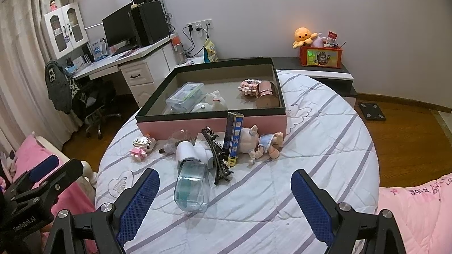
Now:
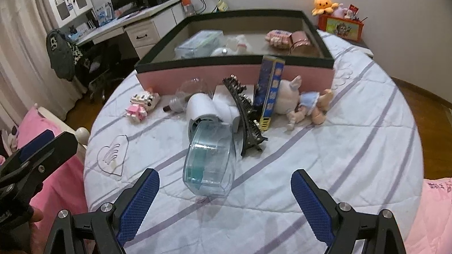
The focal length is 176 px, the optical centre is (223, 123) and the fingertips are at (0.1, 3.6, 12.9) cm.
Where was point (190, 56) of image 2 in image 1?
[178, 107]
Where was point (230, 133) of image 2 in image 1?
[205, 170]
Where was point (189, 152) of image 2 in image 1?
[177, 182]
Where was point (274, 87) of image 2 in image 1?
[237, 135]
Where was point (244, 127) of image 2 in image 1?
[216, 164]
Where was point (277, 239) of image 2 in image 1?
[240, 239]
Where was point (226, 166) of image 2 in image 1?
[204, 191]
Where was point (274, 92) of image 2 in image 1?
[236, 139]
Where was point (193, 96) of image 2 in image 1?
[180, 143]
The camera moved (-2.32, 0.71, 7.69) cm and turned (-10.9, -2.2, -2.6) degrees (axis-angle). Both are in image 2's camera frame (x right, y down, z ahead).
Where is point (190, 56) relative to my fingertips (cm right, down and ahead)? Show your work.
Match in image 1: (178, 107)
Lens distortion: too large to triangulate
Estimated depth ~ 28.9 cm
Right of the camera ~ -5.8 cm
Down from the camera ~ -11.8 cm
Offset = (right, down, depth) - fingertips = (-5.8, -11.8, 28.9) - (0.1, 3.6, 12.9) = (-5.9, -15.4, 16.0) cm
If I closed now, would that point be between the fingertips? no
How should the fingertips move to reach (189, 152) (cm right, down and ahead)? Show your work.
Match in image 1: (177, 182)
Lens distortion: small
Corrected for the turn = (177, 182) rotated by (10.9, 2.2, 2.6) degrees = (184, 144)
Shift in y = 144 - 152 = -8 px, too small to triangulate
Estimated depth ~ 12.9 cm
Right of the camera = (x - centre x) * depth / focal length = (189 - 223) * 12.9 / 176 = -2.5 cm
Down from the camera = (y - centre y) * depth / focal length = (152 - 123) * 12.9 / 176 = 2.1 cm
Offset = (right, down, depth) - fingertips = (-2.5, 2.1, 12.9) - (0.1, 3.6, 12.9) = (-2.6, -1.5, 0.0) cm
If I closed now, would that point be between the fingertips? maybe
